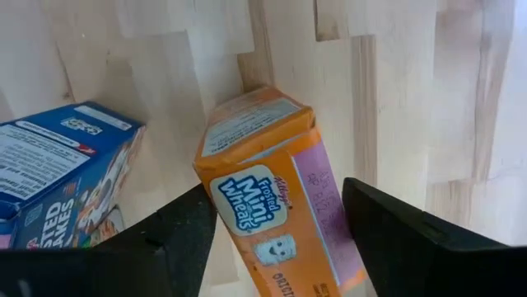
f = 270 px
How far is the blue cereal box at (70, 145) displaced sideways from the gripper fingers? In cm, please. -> Left: 10.2 cm
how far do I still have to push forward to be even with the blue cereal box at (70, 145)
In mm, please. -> 24 mm
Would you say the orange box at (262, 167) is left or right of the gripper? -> Left
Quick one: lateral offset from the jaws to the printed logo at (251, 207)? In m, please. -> Left: 0.014 m
